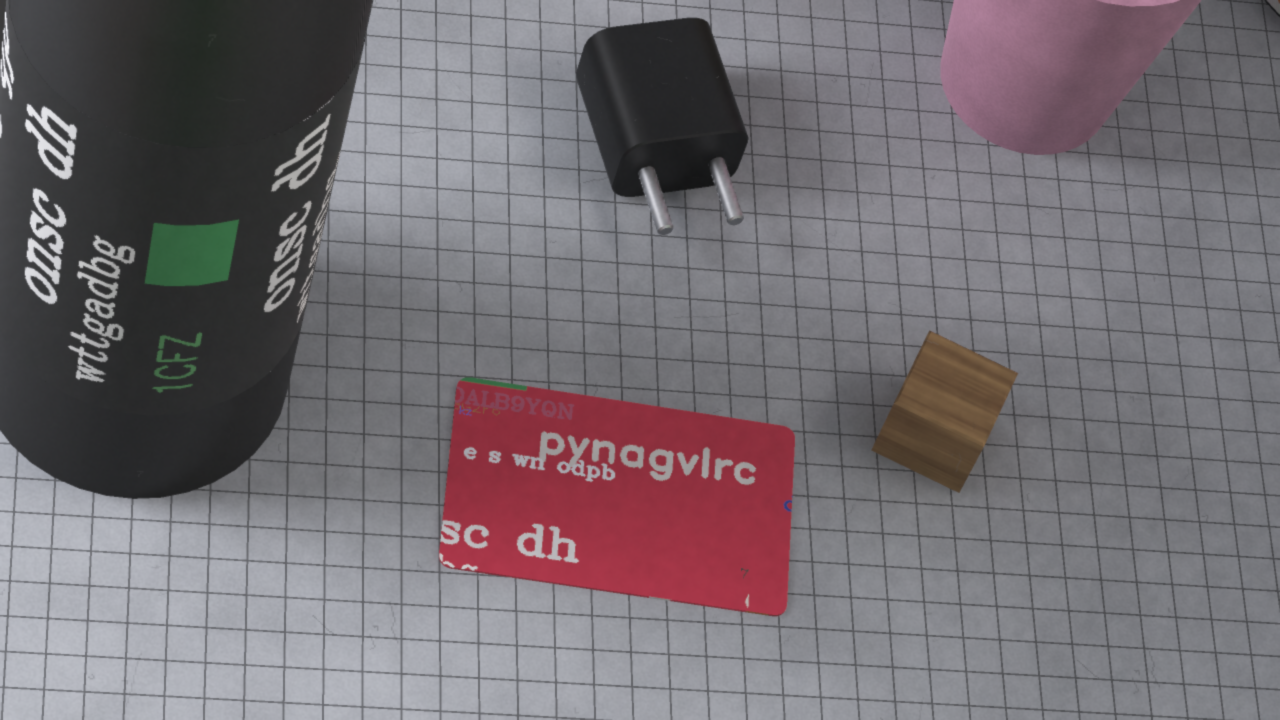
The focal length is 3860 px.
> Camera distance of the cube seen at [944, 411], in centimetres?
95.0 cm
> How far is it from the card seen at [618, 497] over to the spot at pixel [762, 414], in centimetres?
4.7 cm
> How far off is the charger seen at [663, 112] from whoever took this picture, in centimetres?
98.0 cm
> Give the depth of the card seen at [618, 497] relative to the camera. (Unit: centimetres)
94.8 cm
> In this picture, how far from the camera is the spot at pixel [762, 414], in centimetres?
96.9 cm
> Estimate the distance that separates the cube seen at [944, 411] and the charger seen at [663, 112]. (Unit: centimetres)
10.6 cm
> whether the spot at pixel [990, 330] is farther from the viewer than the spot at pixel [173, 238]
Yes
